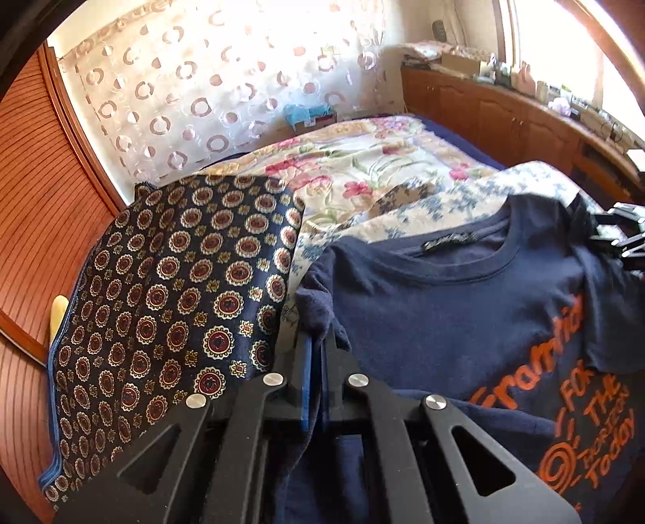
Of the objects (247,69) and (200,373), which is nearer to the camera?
(200,373)

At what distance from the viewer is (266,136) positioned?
1643 mm

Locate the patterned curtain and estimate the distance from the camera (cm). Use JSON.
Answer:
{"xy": [226, 80], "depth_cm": 125.1}

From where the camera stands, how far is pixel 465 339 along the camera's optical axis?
138 mm

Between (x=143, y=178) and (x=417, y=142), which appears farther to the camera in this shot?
(x=143, y=178)

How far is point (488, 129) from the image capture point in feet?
3.389

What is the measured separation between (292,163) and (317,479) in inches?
38.38

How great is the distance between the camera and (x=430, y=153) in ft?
2.648

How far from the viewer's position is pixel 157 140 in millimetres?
1369

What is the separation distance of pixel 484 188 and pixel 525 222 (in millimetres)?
71

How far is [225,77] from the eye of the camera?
1.231 m

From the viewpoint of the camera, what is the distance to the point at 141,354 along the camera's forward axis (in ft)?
0.327

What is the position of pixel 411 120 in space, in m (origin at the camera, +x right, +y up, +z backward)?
(0.507, 0.802, -1.089)

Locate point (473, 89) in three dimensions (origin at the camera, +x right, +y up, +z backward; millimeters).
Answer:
(937, 1081, -962)

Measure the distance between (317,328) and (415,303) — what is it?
0.092 m

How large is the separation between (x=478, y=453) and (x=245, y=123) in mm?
1941

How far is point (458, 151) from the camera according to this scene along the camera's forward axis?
793 mm

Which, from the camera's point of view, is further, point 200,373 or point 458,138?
point 458,138
